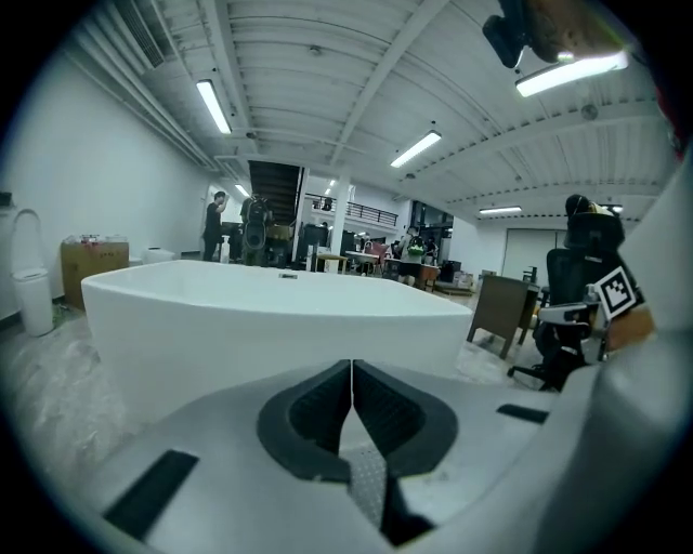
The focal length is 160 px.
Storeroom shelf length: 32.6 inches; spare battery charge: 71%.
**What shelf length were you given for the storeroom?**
32.6 inches

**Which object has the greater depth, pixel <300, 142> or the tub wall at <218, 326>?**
pixel <300, 142>

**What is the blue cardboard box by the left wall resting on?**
The box is brown, not blue; it's on the floor.

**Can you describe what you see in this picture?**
A wide-angle view from behind my gripper shows a large white tub in a spacious workshop-like room, with people, furniture and boxes in the background and a black office chair on the right.

